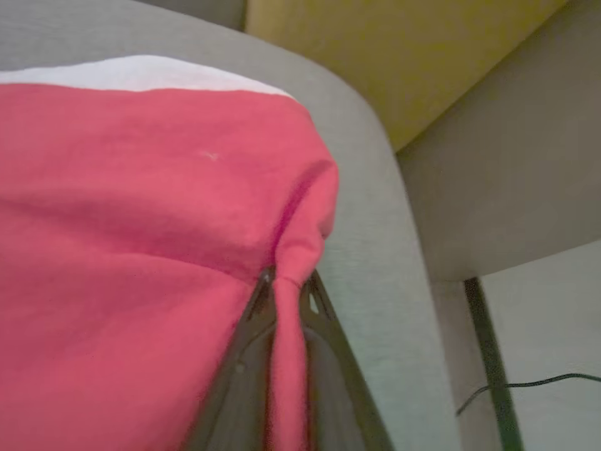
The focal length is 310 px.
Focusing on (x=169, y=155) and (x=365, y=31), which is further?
(x=365, y=31)

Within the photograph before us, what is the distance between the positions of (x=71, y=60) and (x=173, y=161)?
0.11m

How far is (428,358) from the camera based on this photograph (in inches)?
7.67

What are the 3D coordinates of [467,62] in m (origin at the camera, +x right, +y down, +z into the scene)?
(0.196, -0.190, 0.380)

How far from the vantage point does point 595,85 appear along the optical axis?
33.5 cm

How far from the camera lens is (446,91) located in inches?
16.35

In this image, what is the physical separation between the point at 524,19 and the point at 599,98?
11.4 centimetres

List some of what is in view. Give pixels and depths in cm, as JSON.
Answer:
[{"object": "cushion", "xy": [379, 300], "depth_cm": 19.5}]

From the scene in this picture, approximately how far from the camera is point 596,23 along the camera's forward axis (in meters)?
0.34

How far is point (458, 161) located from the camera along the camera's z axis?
0.48 m

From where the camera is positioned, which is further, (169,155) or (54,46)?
(54,46)

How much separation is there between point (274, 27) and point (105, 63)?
0.810ft

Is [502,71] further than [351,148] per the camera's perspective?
Yes

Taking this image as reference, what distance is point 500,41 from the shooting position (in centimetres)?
35.7

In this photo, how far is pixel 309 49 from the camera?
361 mm

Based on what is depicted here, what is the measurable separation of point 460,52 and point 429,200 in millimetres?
226

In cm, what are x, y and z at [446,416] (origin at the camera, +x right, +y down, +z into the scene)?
(9.0, 11.7, 18.2)

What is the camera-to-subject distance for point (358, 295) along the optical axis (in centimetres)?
18.9
